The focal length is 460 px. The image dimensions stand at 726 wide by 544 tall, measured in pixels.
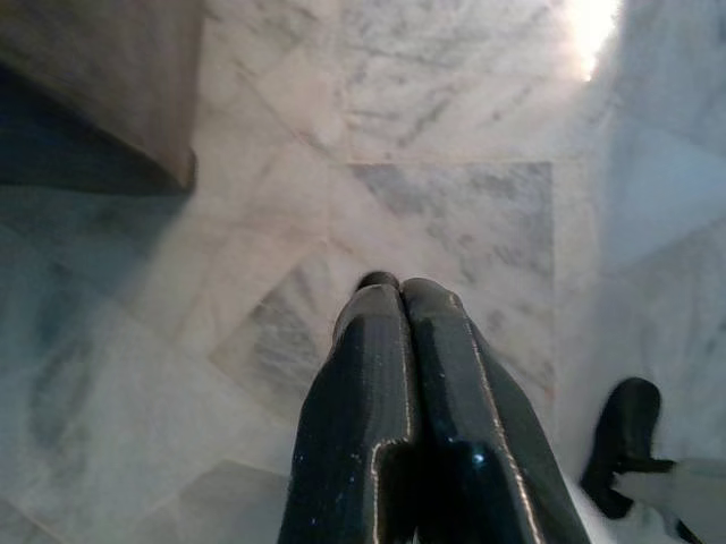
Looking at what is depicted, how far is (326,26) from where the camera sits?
636 mm

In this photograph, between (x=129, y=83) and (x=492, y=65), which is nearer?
(x=129, y=83)

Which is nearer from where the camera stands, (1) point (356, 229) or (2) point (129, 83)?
(2) point (129, 83)

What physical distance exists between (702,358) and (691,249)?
156 millimetres

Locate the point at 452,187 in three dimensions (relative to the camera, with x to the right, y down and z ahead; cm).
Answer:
(11.6, -11.8, 63.6)

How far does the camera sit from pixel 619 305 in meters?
0.64

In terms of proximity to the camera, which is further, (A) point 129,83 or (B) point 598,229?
(B) point 598,229

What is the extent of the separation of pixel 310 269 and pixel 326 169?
0.461ft

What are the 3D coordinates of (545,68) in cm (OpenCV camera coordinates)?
(24.7, -28.6, 63.8)

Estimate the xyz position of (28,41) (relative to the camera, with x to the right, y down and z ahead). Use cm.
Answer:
(-15.9, -10.8, 21.2)

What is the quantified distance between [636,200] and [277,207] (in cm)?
50.4

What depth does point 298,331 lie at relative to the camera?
2.090 feet

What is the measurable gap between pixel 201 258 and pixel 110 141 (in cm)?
34.2

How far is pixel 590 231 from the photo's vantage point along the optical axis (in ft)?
2.10

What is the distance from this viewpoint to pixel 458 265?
637 mm

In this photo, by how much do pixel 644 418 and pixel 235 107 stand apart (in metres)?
0.71

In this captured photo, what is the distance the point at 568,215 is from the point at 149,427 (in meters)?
0.66

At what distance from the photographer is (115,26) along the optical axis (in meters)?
0.28

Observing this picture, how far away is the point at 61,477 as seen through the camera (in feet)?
2.10

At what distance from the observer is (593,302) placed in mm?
640

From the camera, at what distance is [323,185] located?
0.64 meters
